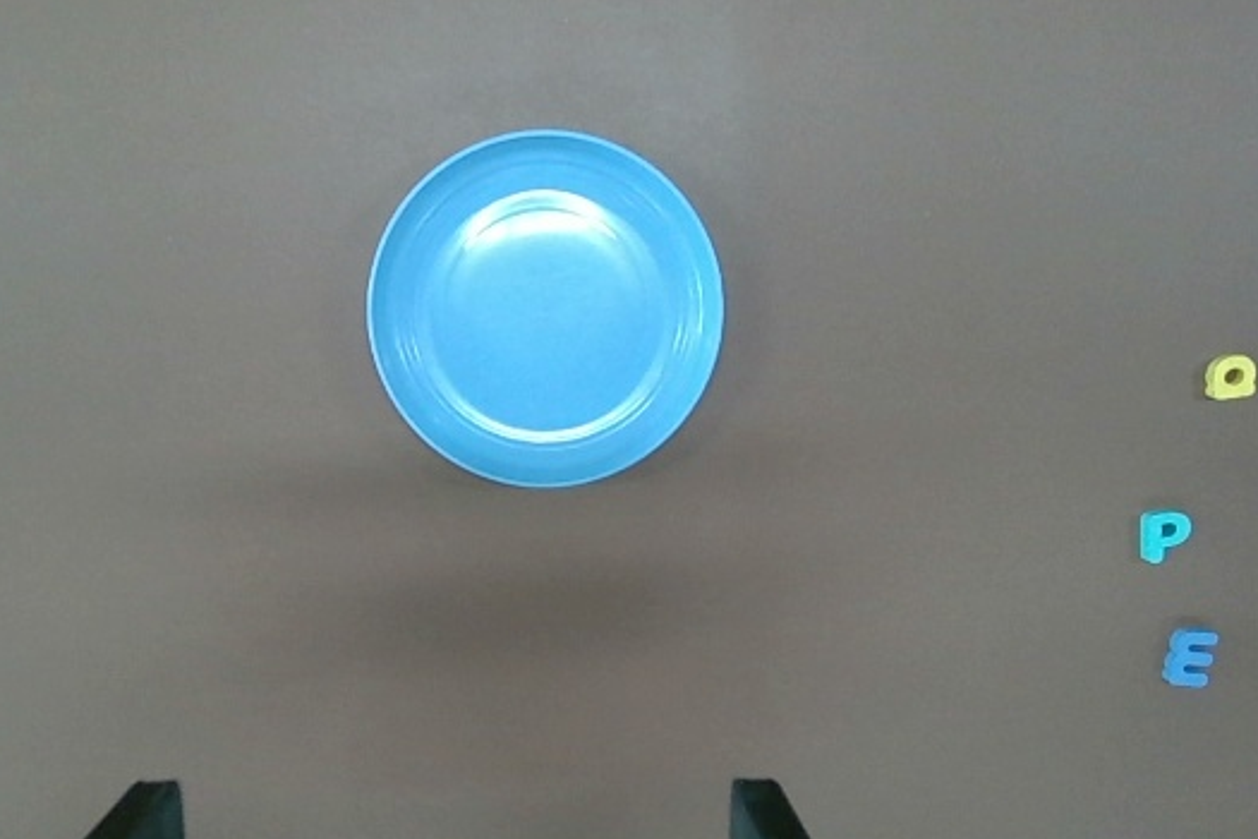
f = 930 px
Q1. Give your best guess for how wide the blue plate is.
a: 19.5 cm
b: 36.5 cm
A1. a

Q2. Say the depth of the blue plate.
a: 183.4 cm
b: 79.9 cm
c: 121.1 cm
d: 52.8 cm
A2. d

